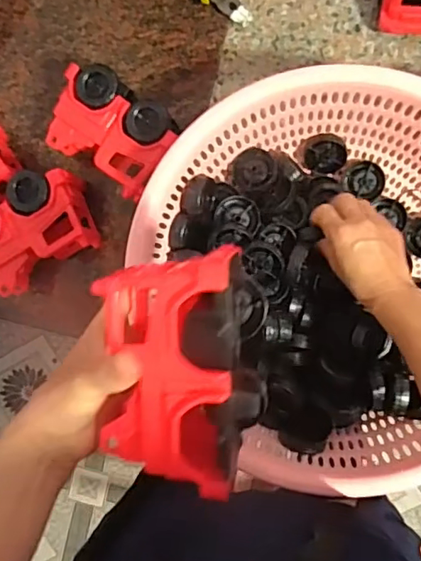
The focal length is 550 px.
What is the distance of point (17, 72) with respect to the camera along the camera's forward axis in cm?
69.2

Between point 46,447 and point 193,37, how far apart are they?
513 mm

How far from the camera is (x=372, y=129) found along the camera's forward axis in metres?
0.58

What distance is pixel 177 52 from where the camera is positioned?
668 mm

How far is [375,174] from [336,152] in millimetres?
51

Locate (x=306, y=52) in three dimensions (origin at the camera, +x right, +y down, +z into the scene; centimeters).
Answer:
(11.5, -27.4, 64.8)

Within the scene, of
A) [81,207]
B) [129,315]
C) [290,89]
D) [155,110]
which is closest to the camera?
[129,315]

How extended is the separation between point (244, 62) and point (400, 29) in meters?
0.18

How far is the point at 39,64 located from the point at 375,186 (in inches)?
17.42

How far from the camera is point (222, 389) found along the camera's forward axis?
1.106ft

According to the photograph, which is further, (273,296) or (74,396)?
(273,296)

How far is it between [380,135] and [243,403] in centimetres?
36.9

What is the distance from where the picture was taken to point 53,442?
0.37 metres

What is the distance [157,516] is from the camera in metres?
0.44

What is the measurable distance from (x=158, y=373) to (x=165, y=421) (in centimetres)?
3.1

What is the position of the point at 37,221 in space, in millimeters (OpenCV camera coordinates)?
(-191, -65, 607)

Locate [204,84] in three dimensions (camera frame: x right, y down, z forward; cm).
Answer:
(-0.8, -24.0, 66.4)

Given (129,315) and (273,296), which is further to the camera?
(273,296)

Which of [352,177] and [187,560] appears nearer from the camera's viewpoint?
[187,560]

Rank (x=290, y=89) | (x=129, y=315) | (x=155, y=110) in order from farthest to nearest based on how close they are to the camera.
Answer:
(x=155, y=110)
(x=290, y=89)
(x=129, y=315)

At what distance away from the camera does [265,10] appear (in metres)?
0.65

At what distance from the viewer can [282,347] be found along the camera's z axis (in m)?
0.58

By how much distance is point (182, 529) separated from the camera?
40.1 centimetres
